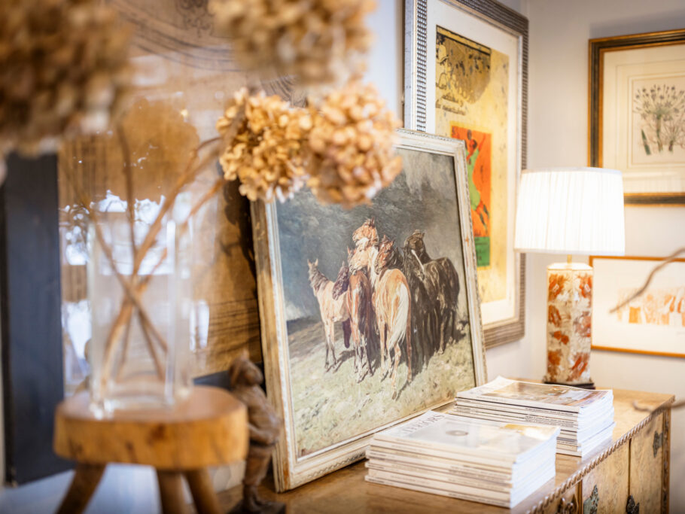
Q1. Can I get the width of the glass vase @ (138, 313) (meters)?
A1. 0.138 m

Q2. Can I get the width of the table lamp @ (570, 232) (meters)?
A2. 0.252 m

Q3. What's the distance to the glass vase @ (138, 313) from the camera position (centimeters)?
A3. 149.0 cm

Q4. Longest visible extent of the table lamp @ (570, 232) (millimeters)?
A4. 511 mm

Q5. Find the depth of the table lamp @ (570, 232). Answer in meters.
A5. 2.480 m

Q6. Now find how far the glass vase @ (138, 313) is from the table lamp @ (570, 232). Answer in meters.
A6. 1.265 m

